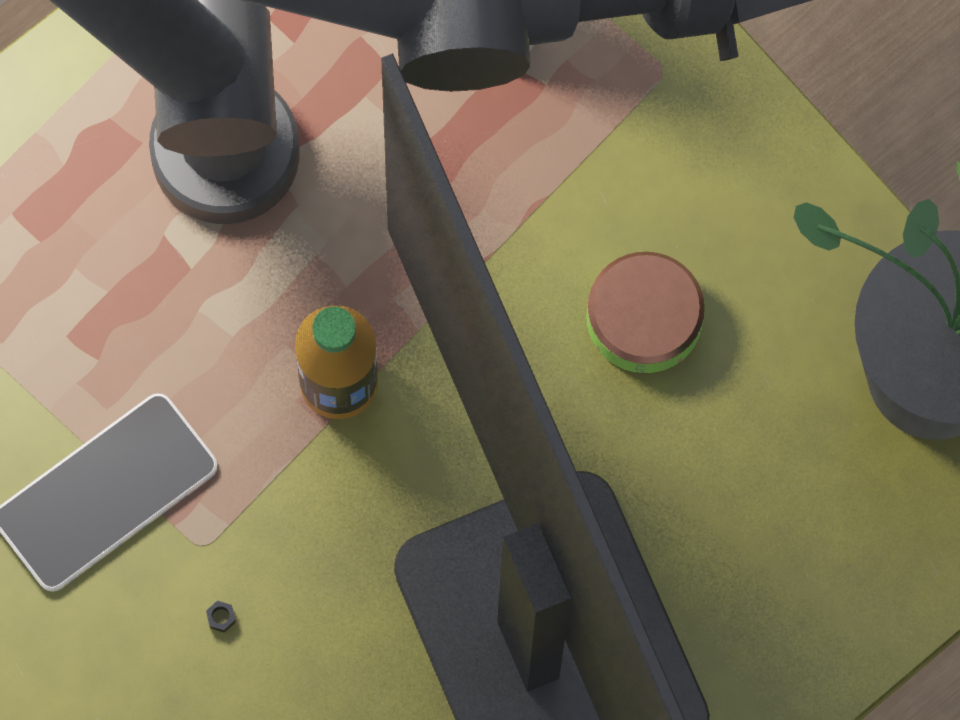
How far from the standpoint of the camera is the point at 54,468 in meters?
3.05

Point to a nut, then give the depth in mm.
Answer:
[217,607], 3027 mm

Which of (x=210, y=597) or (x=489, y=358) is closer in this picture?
(x=489, y=358)

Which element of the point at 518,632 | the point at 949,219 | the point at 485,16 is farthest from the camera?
the point at 949,219

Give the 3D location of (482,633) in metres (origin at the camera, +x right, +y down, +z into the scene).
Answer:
(0.002, 0.196, 3.022)

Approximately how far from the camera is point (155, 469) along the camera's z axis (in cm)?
305.4

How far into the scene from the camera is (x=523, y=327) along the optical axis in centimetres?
309.4

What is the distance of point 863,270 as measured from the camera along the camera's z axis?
3108 millimetres

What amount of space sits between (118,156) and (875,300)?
579 millimetres

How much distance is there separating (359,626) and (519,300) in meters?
0.27

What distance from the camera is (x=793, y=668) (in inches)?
119.21

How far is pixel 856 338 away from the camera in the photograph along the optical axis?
2.96 meters

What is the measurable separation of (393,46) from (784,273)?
338mm

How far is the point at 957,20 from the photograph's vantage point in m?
4.08

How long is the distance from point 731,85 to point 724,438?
27.2 centimetres

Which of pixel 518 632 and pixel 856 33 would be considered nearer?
pixel 518 632

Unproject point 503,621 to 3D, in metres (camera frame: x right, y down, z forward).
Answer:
(0.017, 0.185, 2.978)

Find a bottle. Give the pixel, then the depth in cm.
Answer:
(336, 361), 296.1 cm

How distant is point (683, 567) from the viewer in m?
3.05
